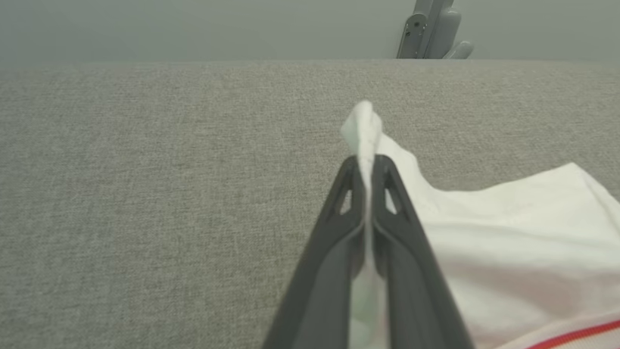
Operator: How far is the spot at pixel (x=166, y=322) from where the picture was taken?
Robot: ~14.7 cm.
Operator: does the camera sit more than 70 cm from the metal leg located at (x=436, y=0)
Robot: No.
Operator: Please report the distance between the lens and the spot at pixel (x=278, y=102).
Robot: ~22.8 cm.
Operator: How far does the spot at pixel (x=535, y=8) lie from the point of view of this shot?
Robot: ~57.4 cm.
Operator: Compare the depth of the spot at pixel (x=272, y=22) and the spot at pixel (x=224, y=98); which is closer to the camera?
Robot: The spot at pixel (x=224, y=98).
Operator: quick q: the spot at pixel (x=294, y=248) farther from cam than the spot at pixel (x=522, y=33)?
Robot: No.
